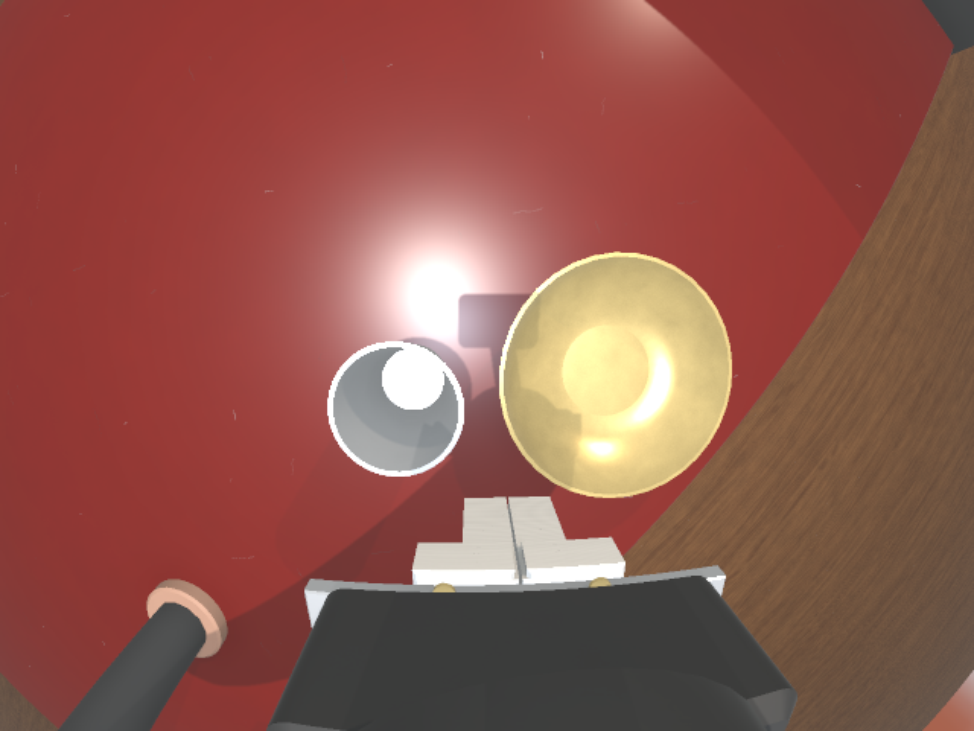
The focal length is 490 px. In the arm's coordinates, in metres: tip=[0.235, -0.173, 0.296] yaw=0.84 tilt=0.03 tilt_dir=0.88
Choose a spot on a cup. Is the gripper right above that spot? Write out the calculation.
Cup: at (396, 408)
Going straight down, the gripper lands at: (478, 392)
Offset right in the image ≈ -0.063 m
Offset up in the image ≈ -0.009 m
Image right, in the arm's axes = (cos(yaw), sin(yaw)) = (cos(0.84), sin(0.84)) = (0.667, 0.745)
Image up, in the arm's axes = (-sin(yaw), cos(yaw)) = (-0.745, 0.667)
Move = offset right × image right + offset up × image up = -0.063 × (0.667, 0.745) + (-0.009) × (-0.745, 0.667) = (-0.035, -0.053) m
New position = tip + move = (0.235, -0.173) + (-0.035, -0.053) = (0.200, -0.226) m
Distance to move = √((-0.035)² + (-0.053)²) = 0.064 m
Lined up (within 0.02 m)? 0.064 ≥ 0.02, so no
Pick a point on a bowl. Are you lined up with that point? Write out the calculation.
Bowl: at (615, 375)
Going straight down, the gripper lands at: (478, 392)
Offset right in the image ≈ 0.109 m
Offset up in the image ≈ 0.012 m
Image right, in the arm's axes = (cos(yaw), sin(yaw)) = (cos(0.84), sin(0.84)) = (0.667, 0.745)
Image up, in the arm's axes = (-sin(yaw), cos(yaw)) = (-0.745, 0.667)
Move = offset right × image right + offset up × image up = 0.109 × (0.667, 0.745) + 0.012 × (-0.745, 0.667) = (0.064, 0.089) m
New position = tip + move = (0.235, -0.173) + (0.064, 0.089) = (0.299, -0.084) m
Distance to move = √(0.064² + 0.089²) = 0.110 m
Lined up (within 0.02 m)? 0.110 ≥ 0.02, so no
